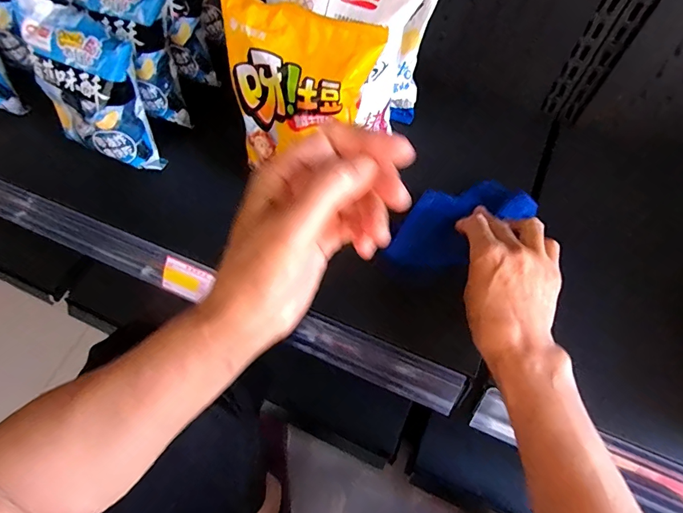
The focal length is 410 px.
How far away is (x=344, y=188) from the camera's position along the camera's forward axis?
0.689 ft

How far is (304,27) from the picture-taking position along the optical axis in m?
0.326

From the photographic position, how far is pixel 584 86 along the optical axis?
1.510 feet

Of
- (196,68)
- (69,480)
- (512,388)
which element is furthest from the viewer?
(196,68)

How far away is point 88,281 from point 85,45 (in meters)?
0.627

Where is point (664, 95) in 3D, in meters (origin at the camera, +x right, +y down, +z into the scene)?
(0.329, -0.164, 0.427)

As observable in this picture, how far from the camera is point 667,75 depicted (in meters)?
0.413

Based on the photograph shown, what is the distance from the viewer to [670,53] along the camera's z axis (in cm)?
39.7

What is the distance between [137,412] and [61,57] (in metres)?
0.352

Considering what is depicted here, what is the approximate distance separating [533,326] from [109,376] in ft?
1.006

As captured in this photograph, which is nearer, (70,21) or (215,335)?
(215,335)

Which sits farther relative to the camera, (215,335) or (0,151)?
(0,151)

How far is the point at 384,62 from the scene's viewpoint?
387 mm

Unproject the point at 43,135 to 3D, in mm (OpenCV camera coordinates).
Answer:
(-415, -167, 559)

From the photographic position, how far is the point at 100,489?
274 millimetres

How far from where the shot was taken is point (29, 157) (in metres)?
0.568

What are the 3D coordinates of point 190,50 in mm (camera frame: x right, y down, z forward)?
(-183, -248, 492)

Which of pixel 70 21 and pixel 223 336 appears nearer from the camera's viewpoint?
pixel 223 336

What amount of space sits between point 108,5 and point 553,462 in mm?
563

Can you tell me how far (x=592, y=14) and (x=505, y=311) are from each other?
30.7 cm

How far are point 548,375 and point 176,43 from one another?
1.672ft

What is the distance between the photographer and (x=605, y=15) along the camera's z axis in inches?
15.75

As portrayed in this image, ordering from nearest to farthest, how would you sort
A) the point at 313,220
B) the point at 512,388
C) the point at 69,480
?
1. the point at 313,220
2. the point at 69,480
3. the point at 512,388
